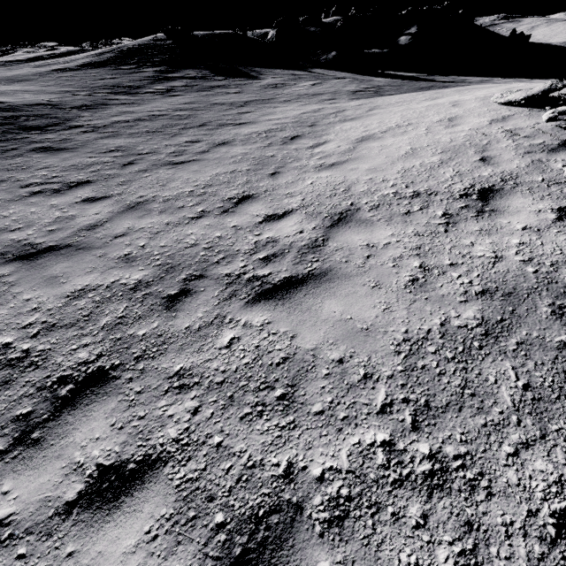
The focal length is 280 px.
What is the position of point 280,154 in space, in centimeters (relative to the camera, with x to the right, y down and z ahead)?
(-6, -341, 751)

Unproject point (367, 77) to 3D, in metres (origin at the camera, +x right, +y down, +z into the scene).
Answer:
(6.26, -15.24, 20.97)

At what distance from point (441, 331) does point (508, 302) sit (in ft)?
2.58

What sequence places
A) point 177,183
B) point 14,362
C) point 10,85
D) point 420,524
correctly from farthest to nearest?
1. point 10,85
2. point 177,183
3. point 14,362
4. point 420,524

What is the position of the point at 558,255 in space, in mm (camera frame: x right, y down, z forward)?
(3072, -311, 3156)

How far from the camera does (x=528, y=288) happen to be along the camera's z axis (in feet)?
9.56

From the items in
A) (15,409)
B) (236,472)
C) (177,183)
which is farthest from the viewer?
(177,183)

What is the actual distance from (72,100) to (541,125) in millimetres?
17692

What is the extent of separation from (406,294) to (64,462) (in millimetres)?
3486

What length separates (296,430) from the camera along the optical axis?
230cm

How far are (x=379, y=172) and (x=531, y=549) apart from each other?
18.1ft

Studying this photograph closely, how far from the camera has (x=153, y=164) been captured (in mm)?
7578

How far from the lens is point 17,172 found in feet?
23.4

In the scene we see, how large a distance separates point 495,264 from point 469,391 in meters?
1.67

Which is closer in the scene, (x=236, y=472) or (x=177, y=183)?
(x=236, y=472)

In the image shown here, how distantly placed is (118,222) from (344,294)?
4.42 m

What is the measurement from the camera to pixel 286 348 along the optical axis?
9.34 feet

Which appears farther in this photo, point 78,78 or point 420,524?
point 78,78

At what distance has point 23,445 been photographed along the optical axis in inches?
94.5

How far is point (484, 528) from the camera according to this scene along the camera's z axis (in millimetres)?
1731

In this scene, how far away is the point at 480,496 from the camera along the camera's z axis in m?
1.85

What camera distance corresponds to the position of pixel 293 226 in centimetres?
468
